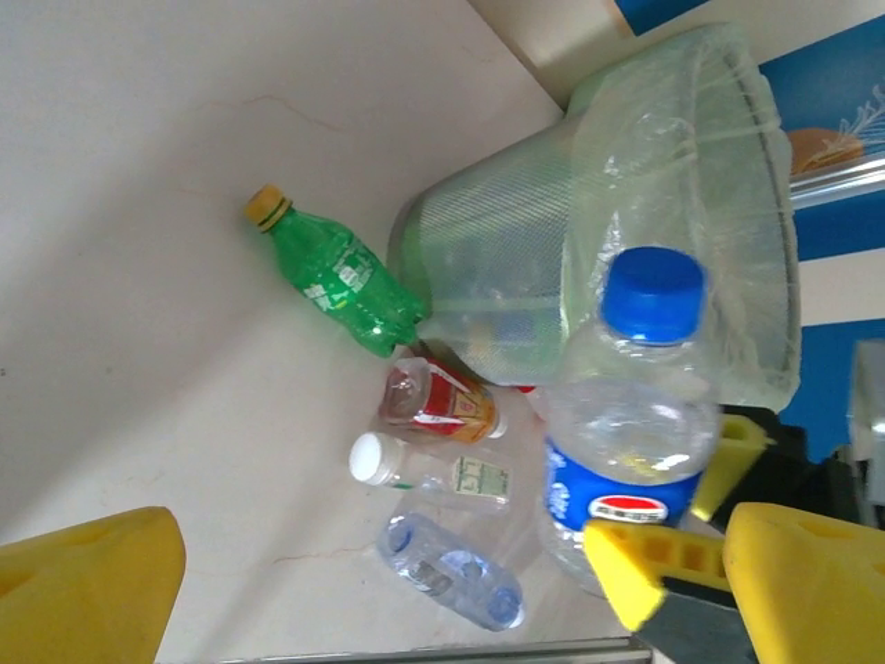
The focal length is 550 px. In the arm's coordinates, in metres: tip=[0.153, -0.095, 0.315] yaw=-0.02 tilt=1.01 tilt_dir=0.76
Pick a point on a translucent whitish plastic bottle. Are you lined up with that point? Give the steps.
Translucent whitish plastic bottle: at (631, 428)
Spot straight below the gripper: (38, 470)
Error right in the image: about 0.115 m
Error up in the image: about 0.018 m
Image right, in the arm's axes = (cos(yaw), sin(yaw)) = (cos(-0.02), sin(-0.02)) = (1.000, -0.020)
Image up, in the arm's axes = (-sin(yaw), cos(yaw)) = (0.020, 1.000)
Move = error right * image right + error up * image up = 0.115 * (1.000, -0.020) + 0.018 * (0.020, 1.000) = (0.115, 0.016) m
Goal = tip + move = (0.153, -0.095) + (0.115, 0.016) = (0.268, -0.079) m
Length of the move = sqrt(0.115^2 + 0.016^2) = 0.116 m
Lined up (within 0.02 m)? 0.116 >= 0.02, so no
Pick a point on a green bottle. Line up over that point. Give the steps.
Green bottle: at (324, 259)
Spot straight below the gripper: (38, 470)
Error right in the image: about 0.145 m
Error up in the image: about 0.142 m
Image right, in the arm's axes = (cos(yaw), sin(yaw)) = (cos(-0.02), sin(-0.02)) = (1.000, -0.020)
Image up, in the arm's axes = (-sin(yaw), cos(yaw)) = (0.020, 1.000)
Move = error right * image right + error up * image up = 0.145 * (1.000, -0.020) + 0.142 * (0.020, 1.000) = (0.148, 0.139) m
Goal = tip + move = (0.153, -0.095) + (0.148, 0.139) = (0.301, 0.044) m
Length of the move = sqrt(0.148^2 + 0.139^2) = 0.203 m
Lined up before moving (within 0.02 m)? 0.203 >= 0.02, so no
